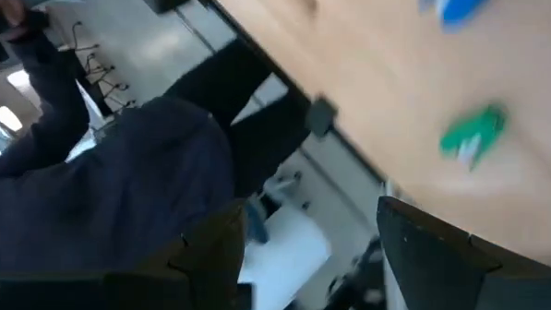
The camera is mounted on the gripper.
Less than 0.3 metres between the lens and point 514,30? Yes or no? Yes
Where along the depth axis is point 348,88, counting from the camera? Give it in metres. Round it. 0.25
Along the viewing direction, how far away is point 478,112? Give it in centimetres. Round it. 17
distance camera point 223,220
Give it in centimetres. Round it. 8
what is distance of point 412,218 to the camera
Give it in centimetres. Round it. 8
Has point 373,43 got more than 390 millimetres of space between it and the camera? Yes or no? No
